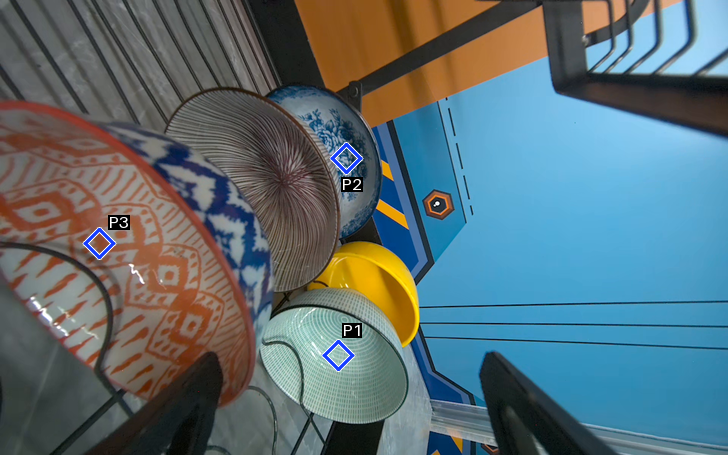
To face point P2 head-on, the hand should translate 0.6 centimeters left and 2.9 centimeters up.
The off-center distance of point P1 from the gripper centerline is 1.3 centimeters left.
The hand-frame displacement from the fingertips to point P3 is 12.2 centimeters left, 2.2 centimeters up and 4.5 centimeters forward.
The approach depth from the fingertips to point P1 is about 9.6 centimeters.
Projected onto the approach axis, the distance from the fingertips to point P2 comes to 17.5 centimeters.
